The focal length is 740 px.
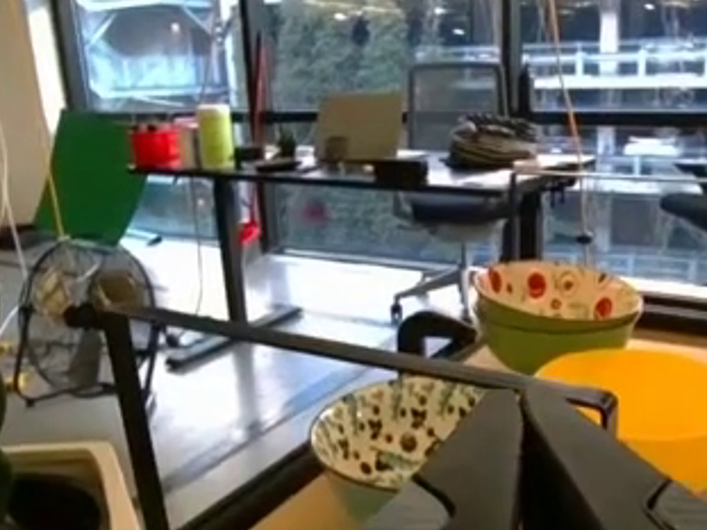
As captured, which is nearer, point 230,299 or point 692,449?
point 692,449

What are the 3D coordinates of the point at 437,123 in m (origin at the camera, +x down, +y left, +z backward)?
(-0.656, -0.401, -3.456)

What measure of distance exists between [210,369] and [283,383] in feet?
1.116

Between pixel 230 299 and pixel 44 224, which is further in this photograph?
pixel 44 224

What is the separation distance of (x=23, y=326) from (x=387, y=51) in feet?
6.414

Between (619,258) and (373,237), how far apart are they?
120.0cm

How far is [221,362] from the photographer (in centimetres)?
294.2

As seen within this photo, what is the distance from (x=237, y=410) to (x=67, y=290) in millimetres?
747

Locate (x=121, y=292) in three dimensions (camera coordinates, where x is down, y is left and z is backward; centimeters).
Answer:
(9.8, 78.4, -263.5)

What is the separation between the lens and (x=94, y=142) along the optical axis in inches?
148.83

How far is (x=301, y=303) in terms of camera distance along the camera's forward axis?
11.462 ft

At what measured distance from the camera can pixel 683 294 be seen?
2.569 feet

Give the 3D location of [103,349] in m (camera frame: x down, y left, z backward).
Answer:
(0.293, 0.847, -2.634)

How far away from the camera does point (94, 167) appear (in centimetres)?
379.5

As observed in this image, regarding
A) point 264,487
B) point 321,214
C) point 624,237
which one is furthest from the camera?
point 321,214

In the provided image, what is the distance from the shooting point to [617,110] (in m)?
3.089

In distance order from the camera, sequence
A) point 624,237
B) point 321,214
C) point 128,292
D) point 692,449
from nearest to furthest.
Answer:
point 692,449 → point 128,292 → point 624,237 → point 321,214

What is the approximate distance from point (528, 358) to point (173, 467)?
6.164ft

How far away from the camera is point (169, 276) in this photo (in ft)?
12.271

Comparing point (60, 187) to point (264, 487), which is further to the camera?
point (60, 187)

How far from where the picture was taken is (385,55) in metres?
3.511

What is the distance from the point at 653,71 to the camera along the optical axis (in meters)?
2.988

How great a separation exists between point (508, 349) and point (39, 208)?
154.71 inches
